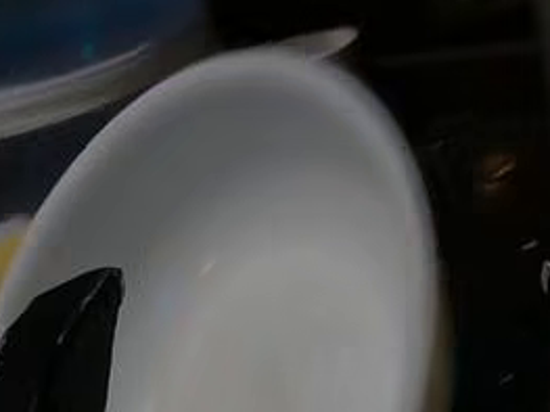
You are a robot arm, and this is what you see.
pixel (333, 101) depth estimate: 195 mm
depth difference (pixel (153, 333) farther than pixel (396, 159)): 73 mm
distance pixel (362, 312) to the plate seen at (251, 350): 42 mm
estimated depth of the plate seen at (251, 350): 232 mm
